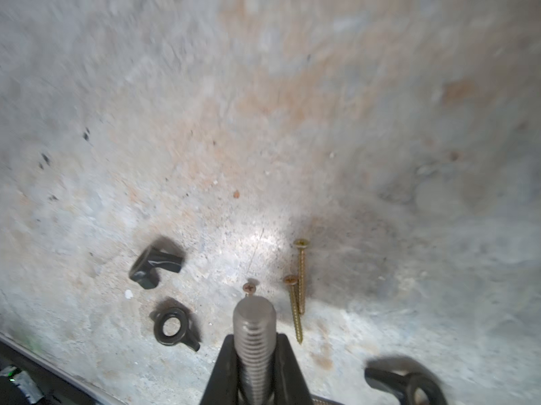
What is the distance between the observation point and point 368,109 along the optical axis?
0.088m

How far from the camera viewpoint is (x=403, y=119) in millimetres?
86

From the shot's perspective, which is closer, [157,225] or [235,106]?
[235,106]

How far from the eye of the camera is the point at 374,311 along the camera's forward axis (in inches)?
4.14

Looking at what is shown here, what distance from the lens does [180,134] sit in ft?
0.373

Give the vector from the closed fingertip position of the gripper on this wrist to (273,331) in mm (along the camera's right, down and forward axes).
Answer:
(7, -17, -19)

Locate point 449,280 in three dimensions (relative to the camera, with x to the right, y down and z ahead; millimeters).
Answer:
(71, 29, 93)

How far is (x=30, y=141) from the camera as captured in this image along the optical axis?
0.150m

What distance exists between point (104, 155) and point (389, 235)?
0.158 metres

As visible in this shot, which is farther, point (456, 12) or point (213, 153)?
point (213, 153)

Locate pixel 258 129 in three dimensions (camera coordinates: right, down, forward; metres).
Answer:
(-0.006, -0.030, 0.102)

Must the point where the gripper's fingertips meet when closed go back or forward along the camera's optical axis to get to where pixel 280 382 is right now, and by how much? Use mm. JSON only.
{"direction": "back", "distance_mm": 25}

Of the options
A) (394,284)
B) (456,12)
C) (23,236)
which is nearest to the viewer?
(456,12)

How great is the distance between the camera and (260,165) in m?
0.105

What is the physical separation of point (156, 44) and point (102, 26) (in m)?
0.033

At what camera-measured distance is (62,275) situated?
0.179 m

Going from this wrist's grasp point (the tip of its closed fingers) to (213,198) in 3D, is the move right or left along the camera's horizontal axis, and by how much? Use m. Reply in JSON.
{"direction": "left", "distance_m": 0.023}

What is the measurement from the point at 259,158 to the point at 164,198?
62mm

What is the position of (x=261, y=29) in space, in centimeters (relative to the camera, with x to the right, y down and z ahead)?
(-0.4, -6.2, 9.2)

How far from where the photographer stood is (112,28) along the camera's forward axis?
111mm

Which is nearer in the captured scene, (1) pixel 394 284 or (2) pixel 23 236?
(1) pixel 394 284

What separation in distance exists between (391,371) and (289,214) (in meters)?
0.088

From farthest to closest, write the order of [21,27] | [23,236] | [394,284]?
1. [23,236]
2. [21,27]
3. [394,284]

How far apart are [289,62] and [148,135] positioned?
0.259 feet

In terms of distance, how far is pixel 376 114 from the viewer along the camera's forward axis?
0.288ft

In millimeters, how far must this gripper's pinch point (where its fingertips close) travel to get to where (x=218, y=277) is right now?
47

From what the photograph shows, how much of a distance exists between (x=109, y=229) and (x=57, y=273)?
9.0cm
